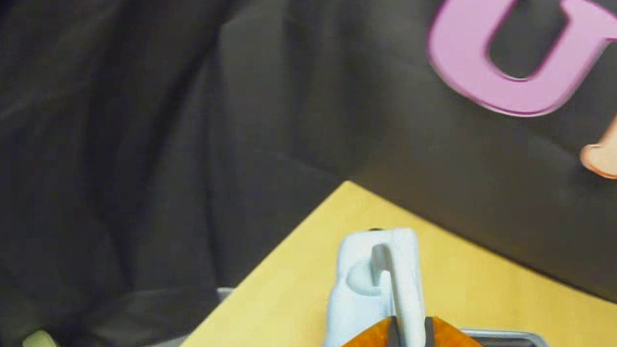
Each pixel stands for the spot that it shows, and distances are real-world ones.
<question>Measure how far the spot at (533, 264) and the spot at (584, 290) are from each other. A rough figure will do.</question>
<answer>I get 19 cm.</answer>
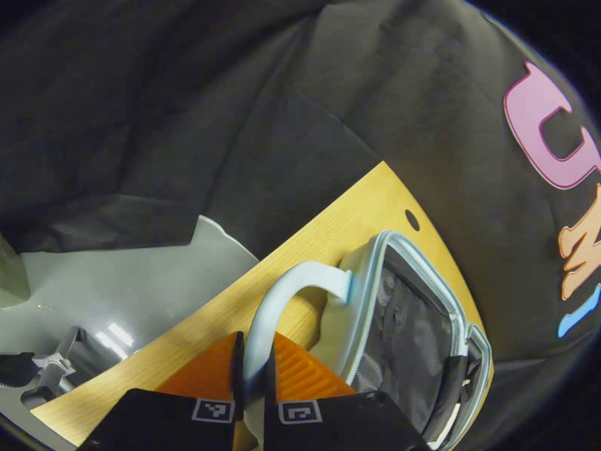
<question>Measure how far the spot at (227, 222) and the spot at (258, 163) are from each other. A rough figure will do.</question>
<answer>I get 33 cm.</answer>
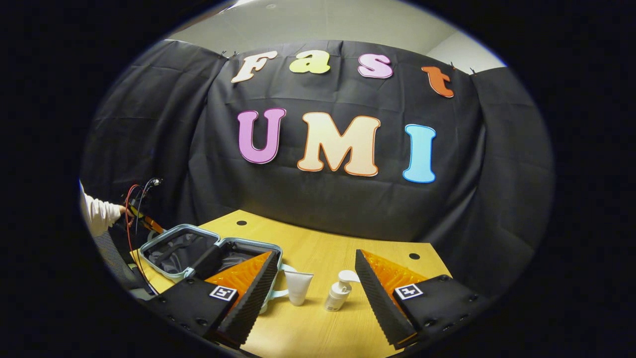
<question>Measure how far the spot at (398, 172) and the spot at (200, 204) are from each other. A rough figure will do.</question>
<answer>I get 127 cm.</answer>
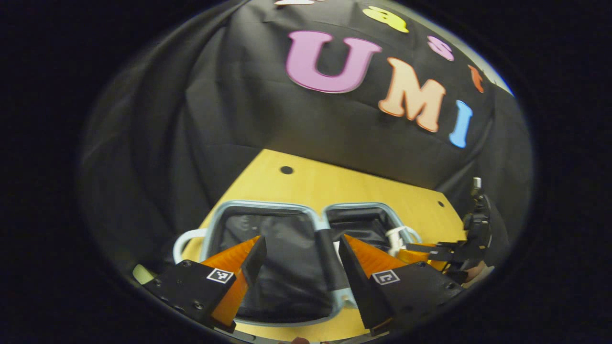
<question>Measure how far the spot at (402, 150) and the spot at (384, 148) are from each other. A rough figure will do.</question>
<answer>I get 9 cm.</answer>
